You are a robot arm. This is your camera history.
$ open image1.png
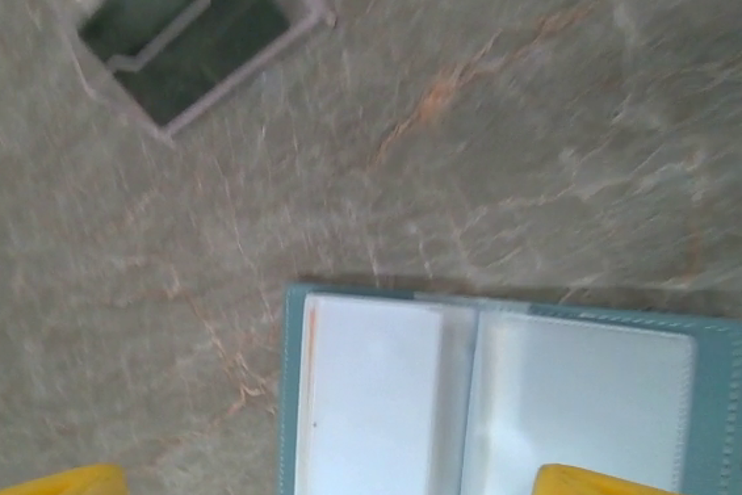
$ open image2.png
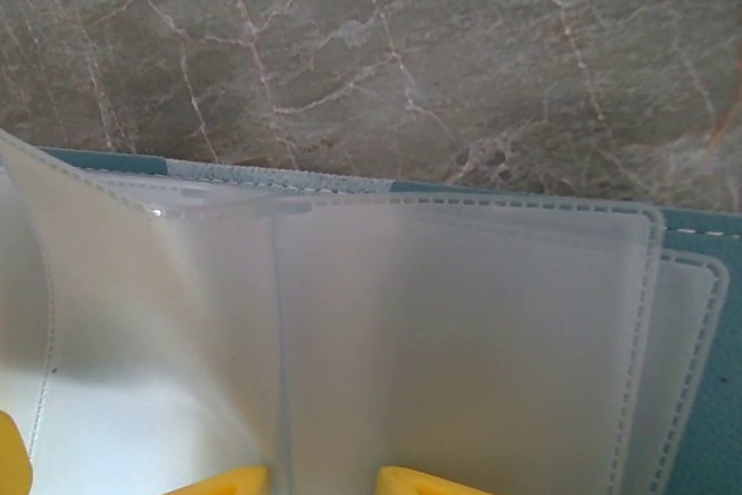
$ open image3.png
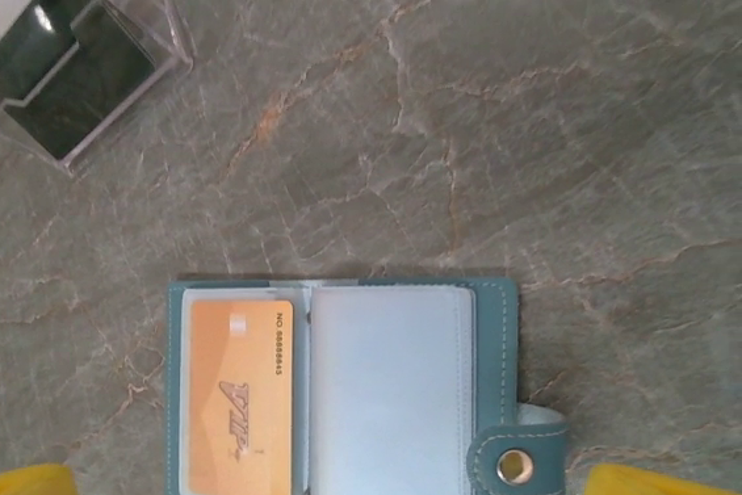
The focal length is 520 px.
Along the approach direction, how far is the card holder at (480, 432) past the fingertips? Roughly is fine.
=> 58 mm
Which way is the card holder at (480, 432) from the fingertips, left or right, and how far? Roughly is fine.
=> right 48 mm
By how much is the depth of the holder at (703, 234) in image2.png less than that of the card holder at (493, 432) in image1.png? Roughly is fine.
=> 105 mm
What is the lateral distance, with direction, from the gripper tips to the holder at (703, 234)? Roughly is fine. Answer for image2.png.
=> right 49 mm
